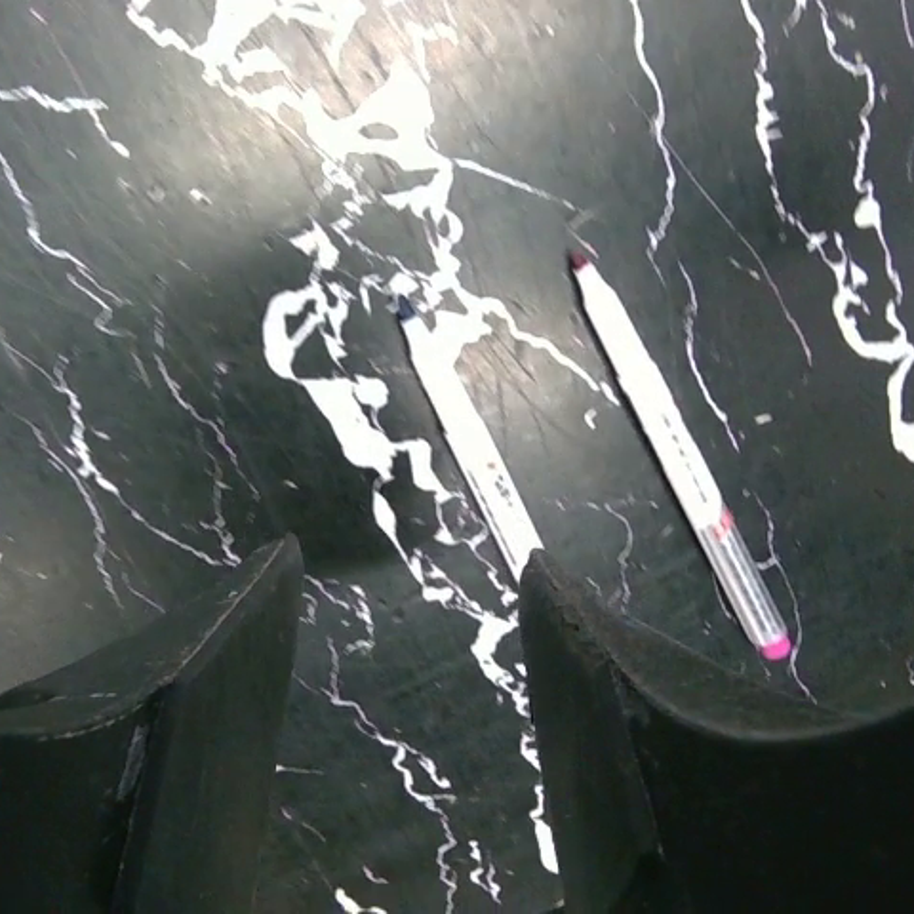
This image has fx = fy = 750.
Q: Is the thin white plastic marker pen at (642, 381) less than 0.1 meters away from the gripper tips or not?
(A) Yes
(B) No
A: A
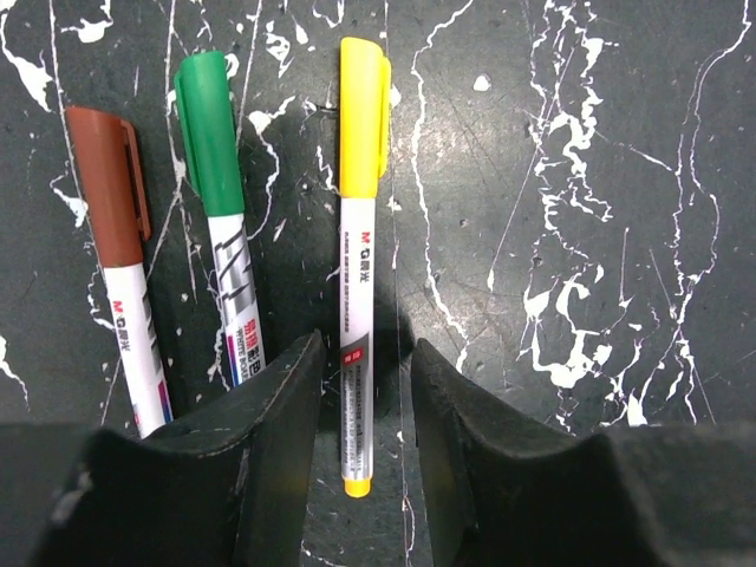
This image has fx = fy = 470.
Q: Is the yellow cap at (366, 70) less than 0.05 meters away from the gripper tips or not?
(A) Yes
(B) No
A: B
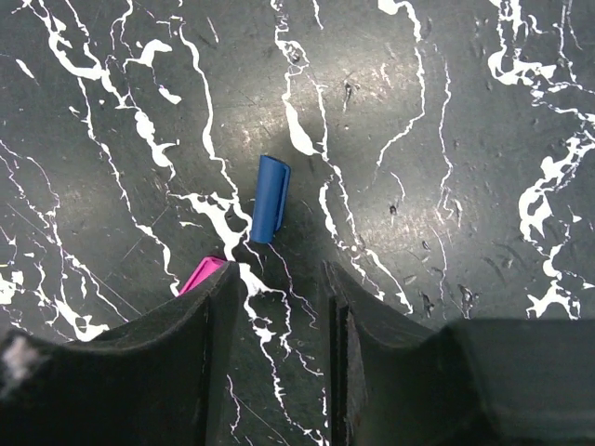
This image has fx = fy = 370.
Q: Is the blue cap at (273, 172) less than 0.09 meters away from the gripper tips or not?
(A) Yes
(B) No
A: A
